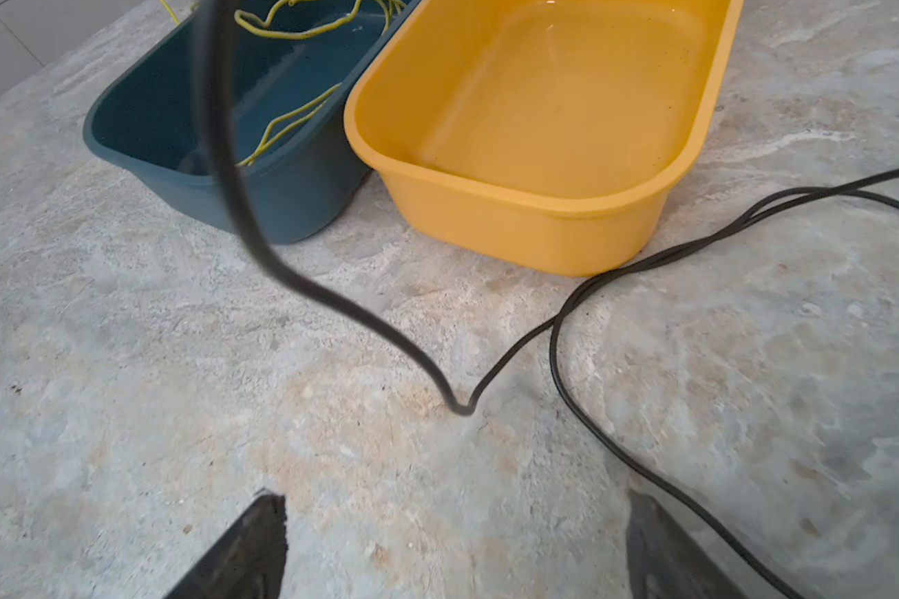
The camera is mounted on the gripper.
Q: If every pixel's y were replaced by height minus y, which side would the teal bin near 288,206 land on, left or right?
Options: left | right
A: left
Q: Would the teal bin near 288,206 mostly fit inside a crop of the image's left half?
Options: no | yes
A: yes
